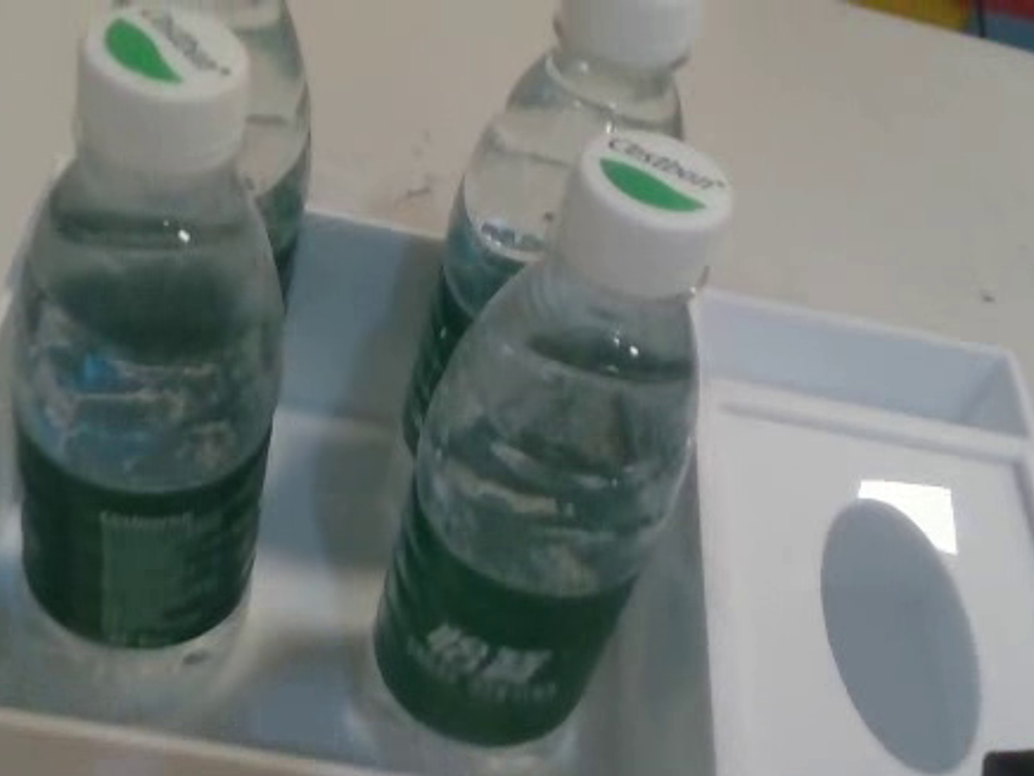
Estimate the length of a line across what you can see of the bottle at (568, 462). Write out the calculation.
True span ≈ 5.7 cm
Edges: (431, 413), (672, 500)
Span in the image = √((672 - 431)² + (500 - 413)²) = 256 px
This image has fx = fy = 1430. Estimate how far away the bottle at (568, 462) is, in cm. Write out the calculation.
Depth = focal length × true span / span in the image = 1430 × 5.7 / 256 = 31.8 cm
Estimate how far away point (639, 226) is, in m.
0.269
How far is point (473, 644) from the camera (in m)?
0.340
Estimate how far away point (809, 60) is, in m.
0.708
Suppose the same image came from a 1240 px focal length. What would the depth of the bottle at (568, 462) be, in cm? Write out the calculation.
Depth = focal length × true span / span in the image = 1240 × 5.7 / 256 = 27.6 cm
